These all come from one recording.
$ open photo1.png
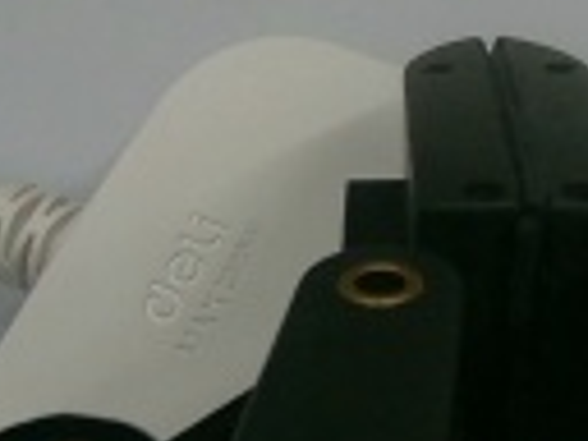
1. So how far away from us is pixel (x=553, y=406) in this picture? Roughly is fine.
about 8 centimeters
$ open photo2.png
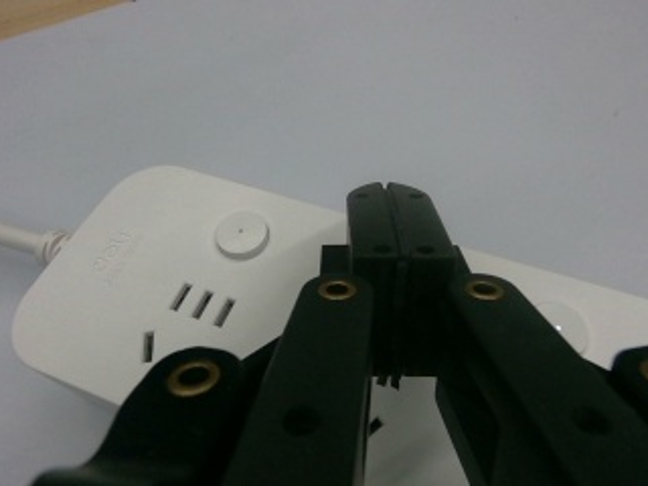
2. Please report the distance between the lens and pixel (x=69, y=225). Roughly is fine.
about 17 centimeters
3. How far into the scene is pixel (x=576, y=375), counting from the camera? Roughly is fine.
about 5 centimeters
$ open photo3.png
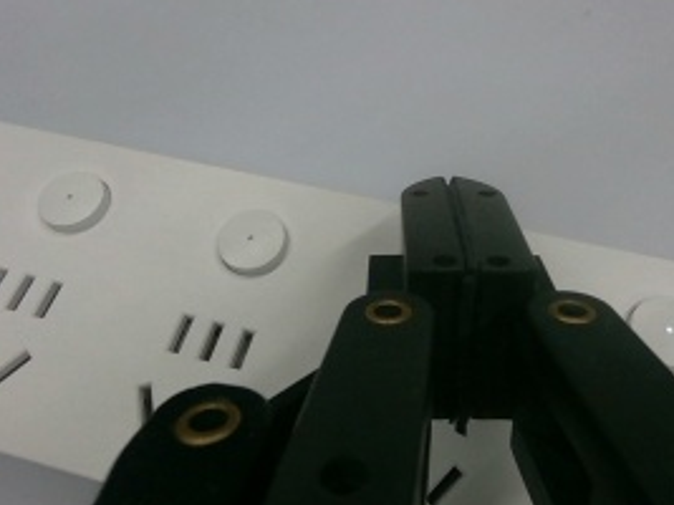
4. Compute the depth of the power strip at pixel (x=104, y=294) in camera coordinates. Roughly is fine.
about 12 centimeters
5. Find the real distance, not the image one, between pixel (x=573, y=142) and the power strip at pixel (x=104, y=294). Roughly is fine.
about 13 centimeters
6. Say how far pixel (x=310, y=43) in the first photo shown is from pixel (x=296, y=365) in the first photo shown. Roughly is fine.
about 6 centimeters
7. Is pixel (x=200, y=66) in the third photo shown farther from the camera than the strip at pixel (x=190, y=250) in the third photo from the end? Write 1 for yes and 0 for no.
1
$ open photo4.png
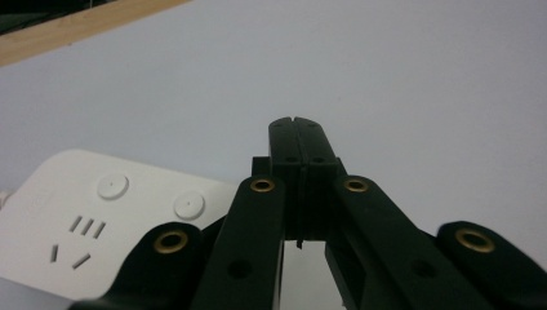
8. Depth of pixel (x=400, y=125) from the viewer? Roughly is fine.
about 21 centimeters
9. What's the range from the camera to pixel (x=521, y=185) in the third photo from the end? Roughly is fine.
about 17 centimeters
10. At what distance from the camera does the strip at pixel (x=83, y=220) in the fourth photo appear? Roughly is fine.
about 13 centimeters
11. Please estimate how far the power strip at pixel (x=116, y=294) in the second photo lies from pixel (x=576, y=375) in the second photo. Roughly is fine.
about 11 centimeters
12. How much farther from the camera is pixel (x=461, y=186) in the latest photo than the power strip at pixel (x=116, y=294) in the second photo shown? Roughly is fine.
7 centimeters
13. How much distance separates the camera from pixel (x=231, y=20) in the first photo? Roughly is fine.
about 17 centimeters
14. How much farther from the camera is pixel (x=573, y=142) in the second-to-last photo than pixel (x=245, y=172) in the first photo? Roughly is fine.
4 centimeters
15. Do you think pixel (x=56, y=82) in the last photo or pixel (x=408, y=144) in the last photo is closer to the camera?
pixel (x=408, y=144) in the last photo
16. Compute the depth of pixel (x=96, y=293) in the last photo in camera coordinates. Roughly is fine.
about 11 centimeters
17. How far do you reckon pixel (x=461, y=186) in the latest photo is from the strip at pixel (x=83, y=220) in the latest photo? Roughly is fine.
about 22 centimeters
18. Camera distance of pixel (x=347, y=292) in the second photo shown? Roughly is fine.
about 8 centimeters
